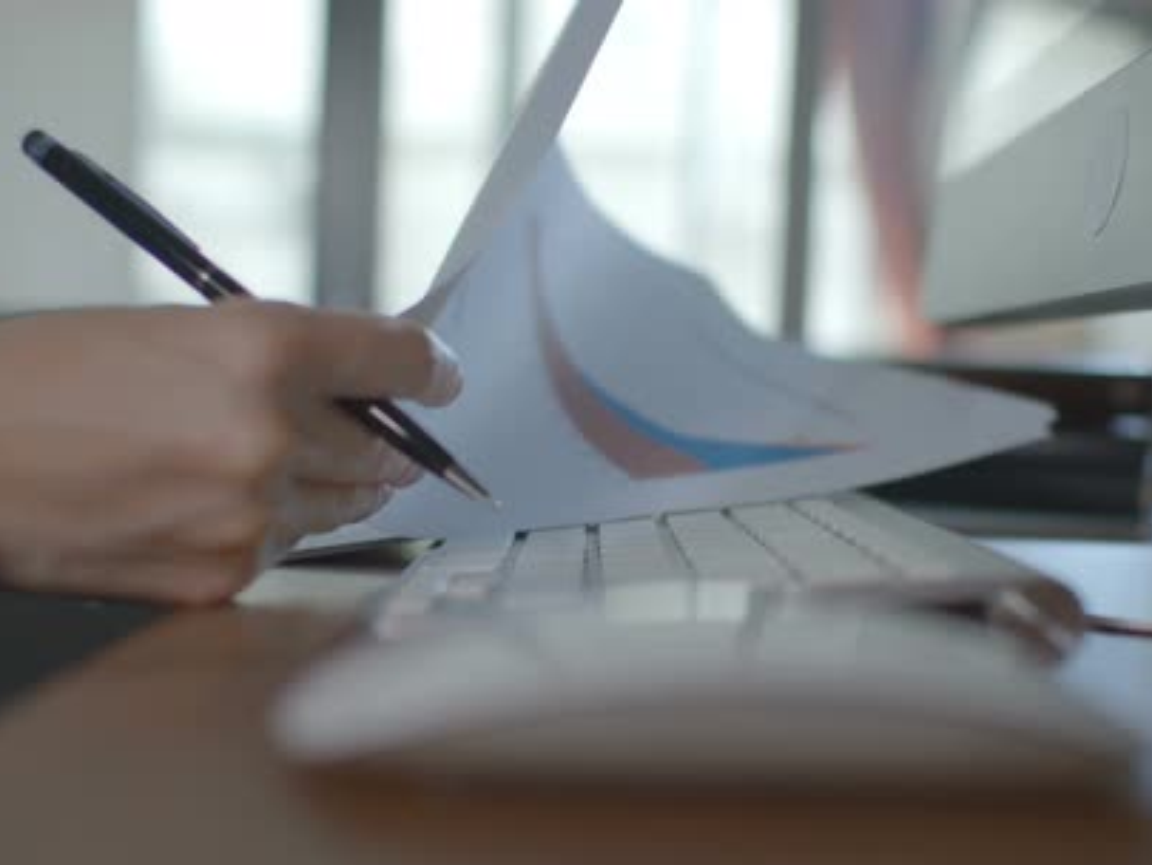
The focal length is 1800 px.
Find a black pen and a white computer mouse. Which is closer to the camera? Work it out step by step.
Black pen: pixel (223, 285), depth ≈ 40.6 cm
White computer mouse: pixel (706, 709), depth ≈ 22.1 cm
Depths: 22.1 < 40.6
Closer to the camera: white computer mouse
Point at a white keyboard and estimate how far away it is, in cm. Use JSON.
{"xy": [715, 570], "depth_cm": 32.3}
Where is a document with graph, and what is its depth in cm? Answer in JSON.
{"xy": [658, 391], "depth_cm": 47.1}
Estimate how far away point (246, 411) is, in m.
0.341
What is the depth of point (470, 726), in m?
0.224
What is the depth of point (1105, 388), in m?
0.591
